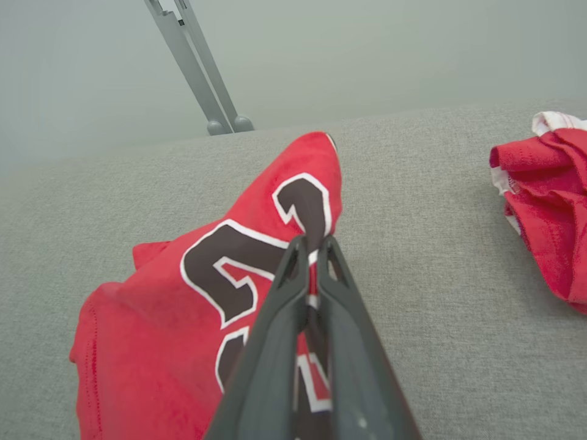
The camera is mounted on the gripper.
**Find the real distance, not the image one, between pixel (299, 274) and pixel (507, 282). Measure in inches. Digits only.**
7.0

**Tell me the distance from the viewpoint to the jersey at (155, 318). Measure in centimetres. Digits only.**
16.0

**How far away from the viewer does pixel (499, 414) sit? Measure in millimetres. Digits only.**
153

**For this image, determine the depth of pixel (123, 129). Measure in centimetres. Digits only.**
78.6

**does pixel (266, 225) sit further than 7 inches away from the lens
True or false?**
false

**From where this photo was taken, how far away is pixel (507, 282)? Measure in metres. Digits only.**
0.193

